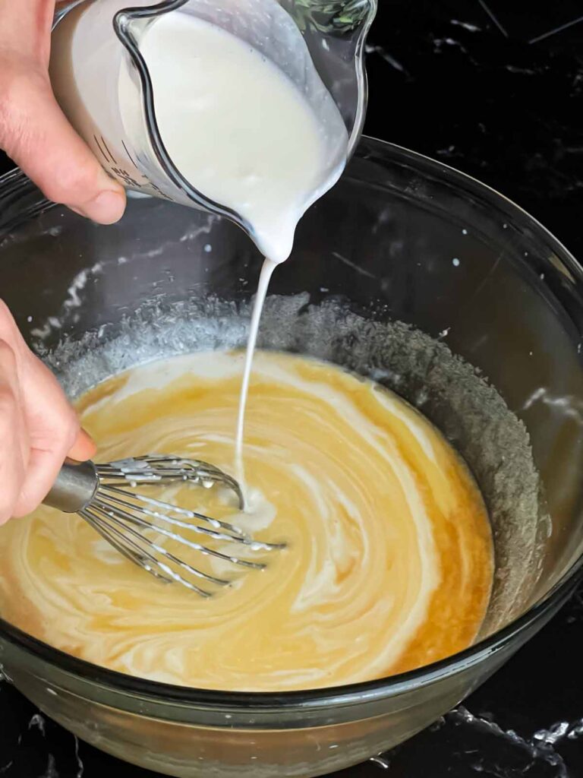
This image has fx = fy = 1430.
> Find the distance between the point at (371, 220) and the whisk handle at (73, 487).
~25 centimeters
> How far is the metal whisk at (152, 515) to the point at (67, 592)?
~7 centimeters
> From this vantage point, how far off is the metal whisk at (152, 515)?
~63 centimeters
> Find which of the point at (67, 592) and the whisk handle at (73, 487) lies farther from the camera.
the point at (67, 592)
> What is the distance between the camera and the point at (509, 175)?
~84 centimeters
> Which object has the greater depth, the point at (371, 220) or the point at (191, 66)?
the point at (371, 220)
